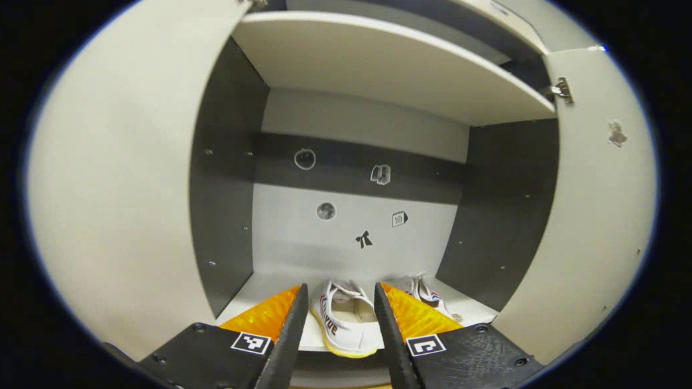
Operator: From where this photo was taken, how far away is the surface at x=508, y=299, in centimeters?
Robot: Roughly 24.7 cm from the viewpoint.
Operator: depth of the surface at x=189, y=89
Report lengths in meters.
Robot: Around 0.157 m.
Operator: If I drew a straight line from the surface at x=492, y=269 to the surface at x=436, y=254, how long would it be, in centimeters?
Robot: Somewhere around 18.2 cm.
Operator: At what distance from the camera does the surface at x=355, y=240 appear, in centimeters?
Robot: Depth: 44.9 cm.
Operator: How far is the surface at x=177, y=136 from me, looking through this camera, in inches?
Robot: Roughly 6.6 in from the viewpoint.
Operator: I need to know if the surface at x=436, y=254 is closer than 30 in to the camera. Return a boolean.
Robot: true
